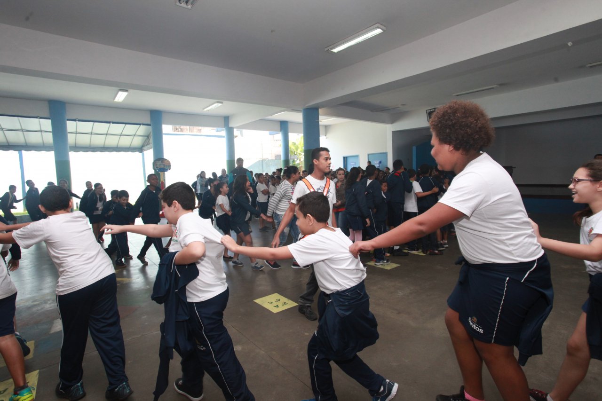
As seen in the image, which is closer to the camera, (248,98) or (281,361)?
(281,361)

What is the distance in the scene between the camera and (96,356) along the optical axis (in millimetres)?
2943

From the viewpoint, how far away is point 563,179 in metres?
12.7

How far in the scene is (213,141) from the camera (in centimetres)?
1888

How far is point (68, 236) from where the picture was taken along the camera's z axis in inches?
86.8

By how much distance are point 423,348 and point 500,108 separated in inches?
482

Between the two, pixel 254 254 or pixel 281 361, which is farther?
pixel 281 361

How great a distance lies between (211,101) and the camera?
12.4m

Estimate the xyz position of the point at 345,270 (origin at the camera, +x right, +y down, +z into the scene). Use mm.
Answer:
(268, 419, 1834)

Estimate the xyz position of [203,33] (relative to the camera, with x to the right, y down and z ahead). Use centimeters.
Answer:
(-192, -331, 602)

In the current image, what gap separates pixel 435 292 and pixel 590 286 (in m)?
2.50

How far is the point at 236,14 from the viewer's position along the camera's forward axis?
17.5ft

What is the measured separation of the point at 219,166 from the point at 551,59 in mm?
16668

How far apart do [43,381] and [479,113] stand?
3.82 metres

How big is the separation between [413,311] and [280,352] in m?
1.69

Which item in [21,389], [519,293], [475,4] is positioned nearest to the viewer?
[519,293]

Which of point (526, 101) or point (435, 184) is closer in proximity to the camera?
point (435, 184)

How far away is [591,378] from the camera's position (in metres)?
2.37

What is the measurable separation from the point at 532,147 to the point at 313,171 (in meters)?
14.5

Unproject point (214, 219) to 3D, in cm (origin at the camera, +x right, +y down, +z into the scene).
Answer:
(-339, 74, 1191)

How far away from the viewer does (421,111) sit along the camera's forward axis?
46.9 feet

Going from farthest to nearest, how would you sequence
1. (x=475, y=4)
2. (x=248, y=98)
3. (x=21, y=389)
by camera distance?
(x=248, y=98) → (x=475, y=4) → (x=21, y=389)

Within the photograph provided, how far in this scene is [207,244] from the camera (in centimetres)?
200
